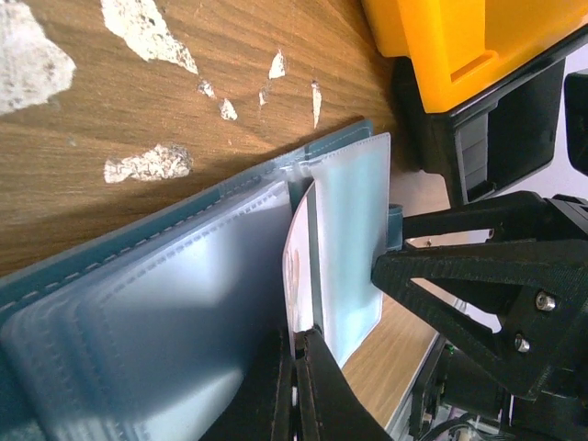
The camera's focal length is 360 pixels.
Query: quick q: the spot at column 319, row 39 under 200 mm from the cam?
Result: yes
Query: Find the depth of the spot at column 142, row 28. No need to be exact.
Result: 66 mm or so.
Query: closer one? the spot at column 132, row 111 / the spot at column 521, row 130
Result: The nearer one is the spot at column 132, row 111.
Query: Quick one: depth of the spot at column 162, row 50? No need to be exact.
Result: The spot at column 162, row 50 sits about 70 mm away.
Query: How far back from the lens is the spot at column 171, row 215? No need to be exact.
Result: 75 mm, roughly.
Query: Please tell me the depth of the spot at column 23, row 400 as seen from the camera. No need to be exact.
Result: Looks like 53 mm.
Query: How far is the spot at column 521, row 130 away from the spot at column 319, row 39? No need to be exact.
Result: Straight line: 191 mm.
